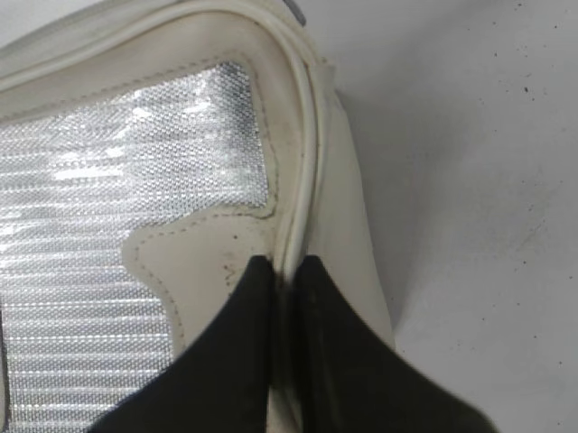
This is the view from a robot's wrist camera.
whats closer to the camera the point at [70, 146] or the point at [362, 385]
=> the point at [362, 385]
Is the point at [338, 339] less than 4 centimetres from the camera? Write 1 for yes and 0 for no.
=> 0
For this image, determine the depth of the point at [544, 189]. Use cm.
=> approximately 22.7 centimetres
How much distance lies between the point at [564, 69] and the point at [362, 385], point to point (cm)?
=> approximately 21.7 centimetres
Range to the point at [141, 62] (cm)?
=> approximately 19.3 centimetres
